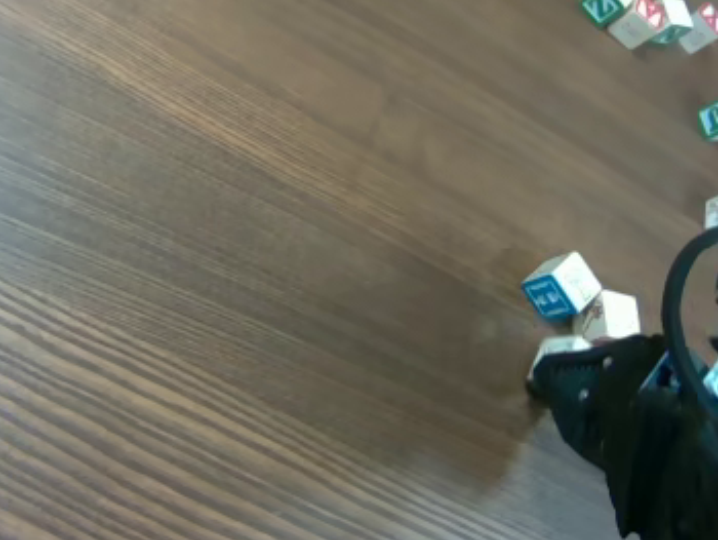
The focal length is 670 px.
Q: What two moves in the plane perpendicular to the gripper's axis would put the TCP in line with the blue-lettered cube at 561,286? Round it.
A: right 15 centimeters, then down 16 centimeters
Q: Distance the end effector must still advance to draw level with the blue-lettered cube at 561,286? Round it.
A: 27 centimeters
